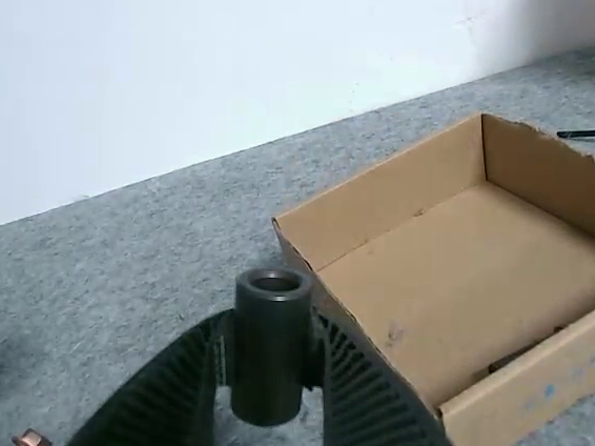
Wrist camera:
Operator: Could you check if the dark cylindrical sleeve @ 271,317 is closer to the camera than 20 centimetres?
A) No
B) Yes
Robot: B
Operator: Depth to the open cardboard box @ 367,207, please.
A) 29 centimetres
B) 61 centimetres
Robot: A
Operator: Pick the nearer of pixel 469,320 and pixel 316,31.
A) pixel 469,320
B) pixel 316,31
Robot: A
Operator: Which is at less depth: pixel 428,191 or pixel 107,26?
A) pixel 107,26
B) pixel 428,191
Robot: B
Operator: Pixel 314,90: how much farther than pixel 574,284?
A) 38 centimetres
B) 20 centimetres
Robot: B
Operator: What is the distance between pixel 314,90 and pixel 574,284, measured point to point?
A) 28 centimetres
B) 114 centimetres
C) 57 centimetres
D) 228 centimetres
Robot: A
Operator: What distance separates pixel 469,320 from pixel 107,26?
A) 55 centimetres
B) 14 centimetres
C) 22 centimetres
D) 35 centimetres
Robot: D
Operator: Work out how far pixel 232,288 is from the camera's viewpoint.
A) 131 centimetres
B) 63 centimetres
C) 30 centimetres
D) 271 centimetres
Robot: C
